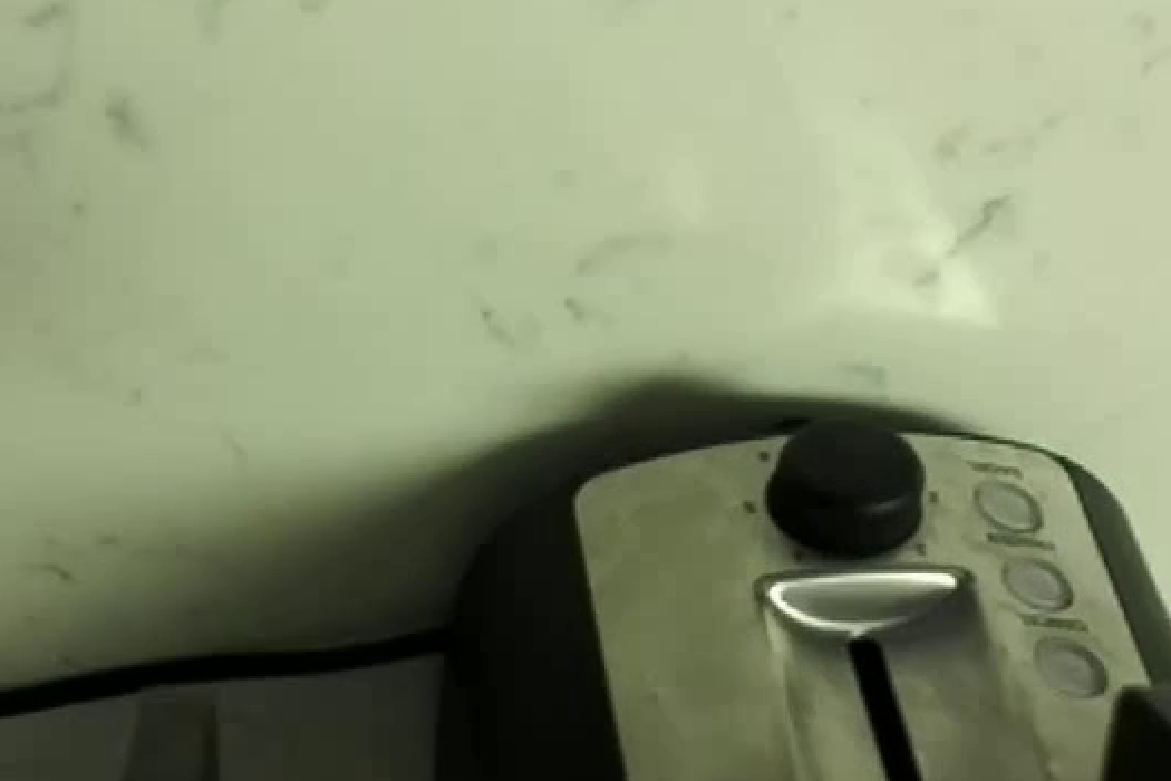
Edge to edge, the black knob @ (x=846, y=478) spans 2.8 cm.
